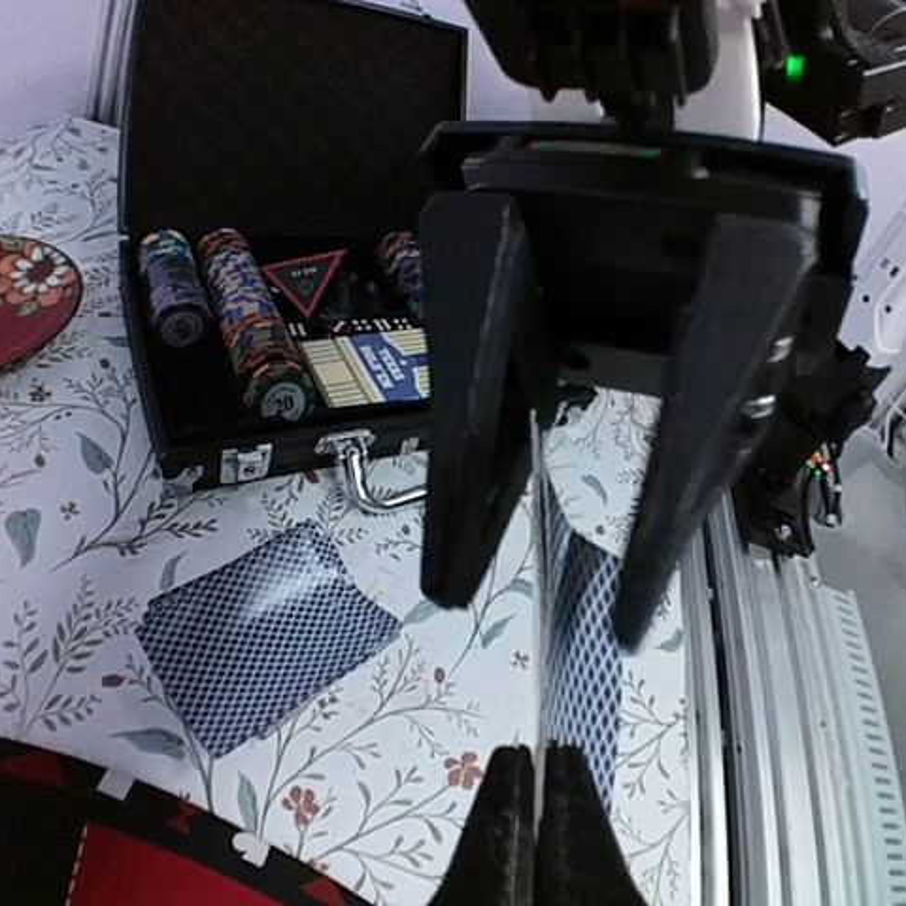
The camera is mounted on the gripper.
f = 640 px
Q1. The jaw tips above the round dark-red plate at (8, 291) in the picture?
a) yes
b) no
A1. b)

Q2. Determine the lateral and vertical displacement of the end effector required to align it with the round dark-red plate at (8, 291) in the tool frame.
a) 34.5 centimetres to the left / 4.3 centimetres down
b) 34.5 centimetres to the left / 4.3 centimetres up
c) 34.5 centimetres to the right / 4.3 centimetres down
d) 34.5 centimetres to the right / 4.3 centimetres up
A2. b)

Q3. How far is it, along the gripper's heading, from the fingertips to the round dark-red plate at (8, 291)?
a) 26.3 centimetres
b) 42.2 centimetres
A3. a)

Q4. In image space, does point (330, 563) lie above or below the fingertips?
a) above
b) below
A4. a)

